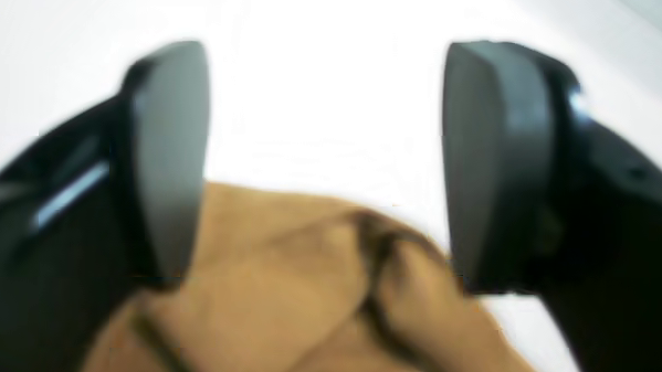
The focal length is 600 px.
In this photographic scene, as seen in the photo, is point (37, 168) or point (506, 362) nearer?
point (37, 168)

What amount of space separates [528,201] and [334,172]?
0.22 m

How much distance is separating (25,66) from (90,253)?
22.1 centimetres

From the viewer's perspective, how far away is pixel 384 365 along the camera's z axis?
274 millimetres

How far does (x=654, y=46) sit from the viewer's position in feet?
1.44

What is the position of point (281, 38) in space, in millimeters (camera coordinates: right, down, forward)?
(-27, -81, 320)

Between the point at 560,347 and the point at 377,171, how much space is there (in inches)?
5.05

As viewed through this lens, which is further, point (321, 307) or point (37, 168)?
point (321, 307)

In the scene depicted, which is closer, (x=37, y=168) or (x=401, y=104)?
(x=37, y=168)

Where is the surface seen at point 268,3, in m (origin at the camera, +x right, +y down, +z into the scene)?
(-0.035, -0.101, 0.325)

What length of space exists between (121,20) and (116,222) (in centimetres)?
23.2

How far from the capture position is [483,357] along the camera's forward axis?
29.3cm

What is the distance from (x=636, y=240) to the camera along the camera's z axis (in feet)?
0.24

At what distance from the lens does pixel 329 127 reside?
31.2cm

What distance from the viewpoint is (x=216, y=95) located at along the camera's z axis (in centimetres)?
29.4

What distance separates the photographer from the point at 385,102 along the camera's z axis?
330 mm

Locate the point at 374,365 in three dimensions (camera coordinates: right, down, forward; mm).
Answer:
(19, 77, 273)

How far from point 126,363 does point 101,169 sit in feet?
0.58

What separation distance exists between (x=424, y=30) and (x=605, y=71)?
0.464ft

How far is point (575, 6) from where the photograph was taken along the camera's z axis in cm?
42.1

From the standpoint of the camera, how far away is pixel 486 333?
29.7cm
